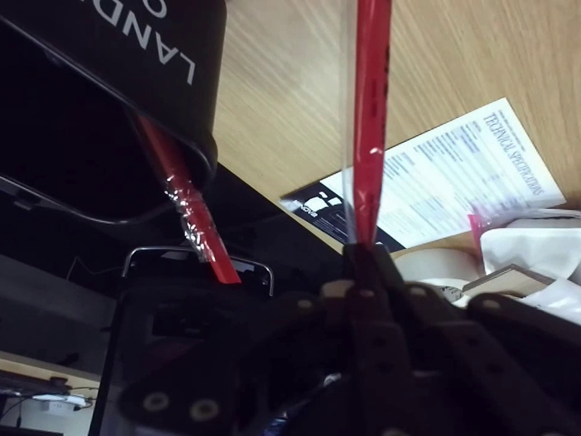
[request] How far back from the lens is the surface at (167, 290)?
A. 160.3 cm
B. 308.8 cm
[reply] A
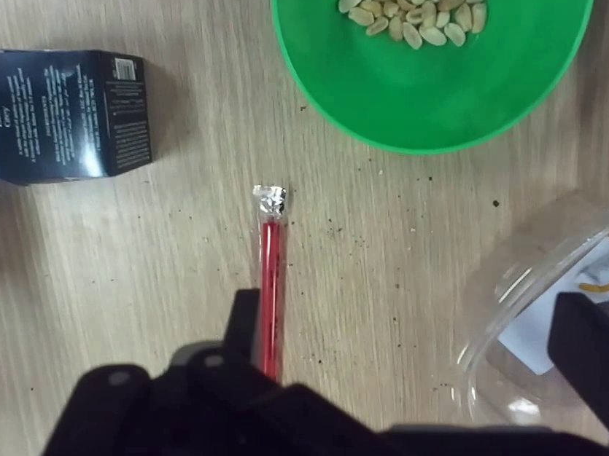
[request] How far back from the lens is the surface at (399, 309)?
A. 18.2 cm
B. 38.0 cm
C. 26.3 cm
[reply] B
